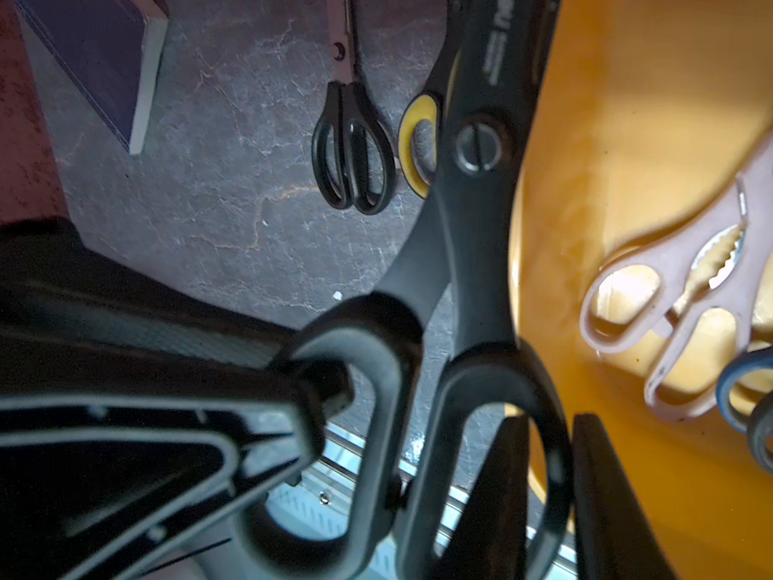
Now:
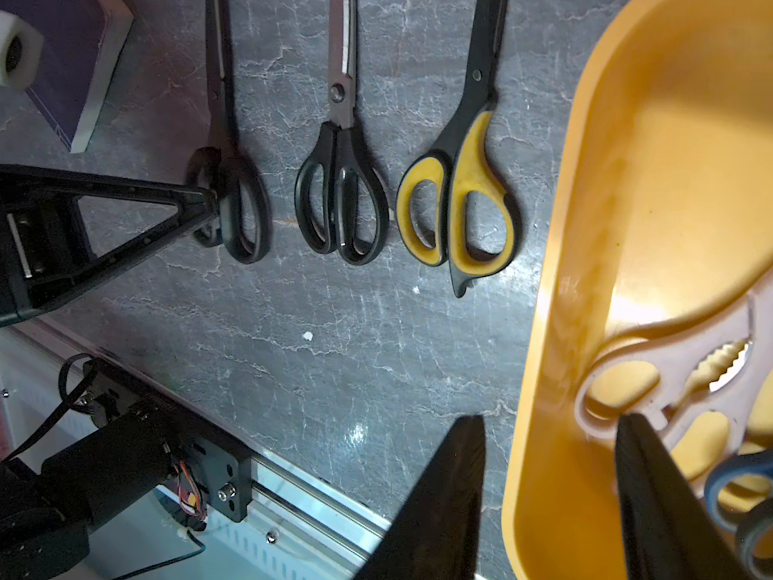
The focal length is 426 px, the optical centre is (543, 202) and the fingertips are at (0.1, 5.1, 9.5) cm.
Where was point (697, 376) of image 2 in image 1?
[697, 277]
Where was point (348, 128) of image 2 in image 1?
[350, 83]
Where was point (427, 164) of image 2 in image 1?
[421, 103]
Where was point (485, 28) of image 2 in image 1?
out of view
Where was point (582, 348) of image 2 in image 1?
[581, 263]
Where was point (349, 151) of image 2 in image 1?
[353, 105]
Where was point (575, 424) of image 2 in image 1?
[582, 342]
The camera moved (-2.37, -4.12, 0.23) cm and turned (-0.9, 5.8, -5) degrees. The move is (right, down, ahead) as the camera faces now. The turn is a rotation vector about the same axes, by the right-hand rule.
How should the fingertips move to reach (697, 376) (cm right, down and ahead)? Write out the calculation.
Match in image 1: (697, 277)
Lens distortion: small
Corrected for the turn = (697, 277) rotated by (0.9, -5.8, 5) degrees = (643, 279)
Parallax in y = 279 - 376 = -97 px
Pixels from centre = 279 - 202 = 77 px
Depth = (focal length * move down - pixels from centre * move ahead) / parallax = (426 * (-4.12) - 77 * 0.23) / (-97) = (-1755.12 - 17.71) / (-97) = -1772.83 / (-97) = 18.3 cm
Right of the camera ~ 6.7 cm
Down from the camera ~ 7.1 cm
Offset = (right, down, depth) - fingertips = (6.7, 7.1, 18.3) - (0.1, 5.1, 9.5) = (6.6, 2.0, 8.8) cm
If I closed now, would that point be between the fingertips? no
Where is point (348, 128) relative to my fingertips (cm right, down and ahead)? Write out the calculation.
Match in image 1: (350, 83)
Lens distortion: small
Corrected for the turn = (350, 83) rotated by (0.9, -5.8, 5) degrees = (307, 50)
Parallax in y = 50 - 128 = -78 px
Pixels from centre = 50 - 202 = -152 px
Depth = (focal length * move down - pixels from centre * move ahead) / parallax = (426 * (-4.12) - (-152) * 0.23) / (-78) = (-1755.12 - (-34.96)) / (-78) = -1720.16 / (-78) = 22.1 cm
Right of the camera ~ -10.2 cm
Down from the camera ~ -3.6 cm
Offset = (right, down, depth) - fingertips = (-10.2, -3.6, 22.1) - (0.1, 5.1, 9.5) = (-10.3, -8.7, 12.6) cm
If I closed now, would that point be between the fingertips? no
